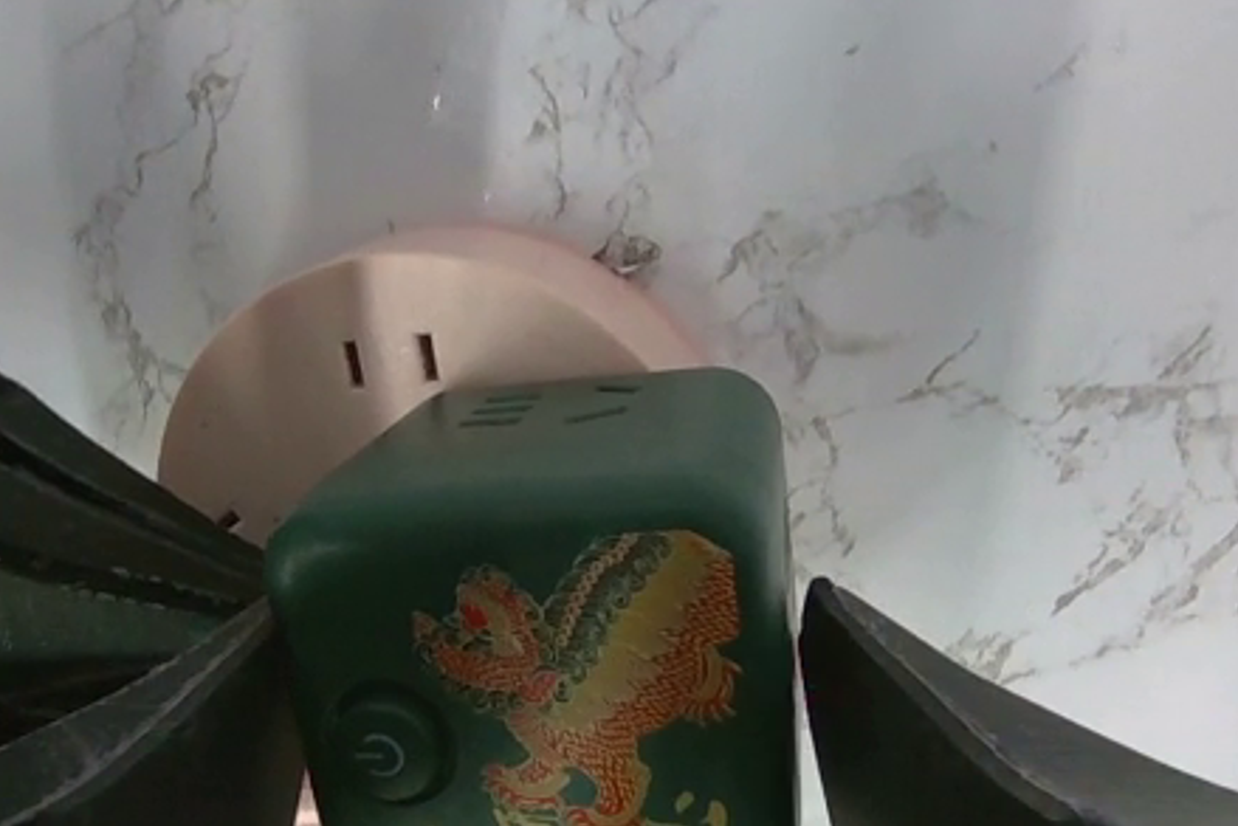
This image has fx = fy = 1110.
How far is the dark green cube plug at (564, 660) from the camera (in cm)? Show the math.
True size ≈ 5.4 cm
Edge pixels: (298, 672), (791, 650)
Size in the image = √((791 - 298)² + (672 - 650)²) = 493 px
Distance from the camera = focal length × true size / size in the image = 1110 × 5.4 / 493 = 12.2 cm
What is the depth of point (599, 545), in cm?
11.2
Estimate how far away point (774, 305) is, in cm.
18.7
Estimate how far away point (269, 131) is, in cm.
19.6
